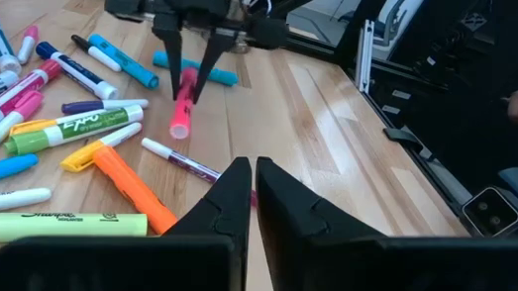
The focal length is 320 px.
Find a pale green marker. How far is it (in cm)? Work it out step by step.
Pixel: (30, 143)
Opposite edges: (6, 148), (142, 111)
Size in the image = √((142 - 6)² + (148 - 111)²) = 141 px
True size ≈ 11.8 cm
Distance from the camera = focal length · true size / size in the image = 320 · 11.8 / 141 = 26.8 cm
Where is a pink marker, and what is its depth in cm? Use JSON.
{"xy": [179, 123], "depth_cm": 29.7}
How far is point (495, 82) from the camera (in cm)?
201.7
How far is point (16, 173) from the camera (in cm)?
23.6
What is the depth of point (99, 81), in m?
0.339
